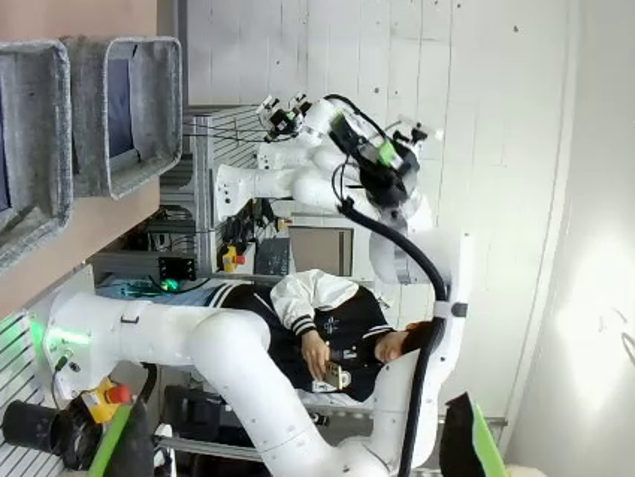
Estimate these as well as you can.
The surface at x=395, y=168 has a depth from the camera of 81 centimeters.
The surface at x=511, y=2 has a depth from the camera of 300 centimeters.
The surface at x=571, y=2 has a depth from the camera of 293 centimeters.
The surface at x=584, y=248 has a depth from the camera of 288 centimeters.
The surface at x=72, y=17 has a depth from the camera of 67 centimeters.
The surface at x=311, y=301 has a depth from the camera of 193 centimeters.
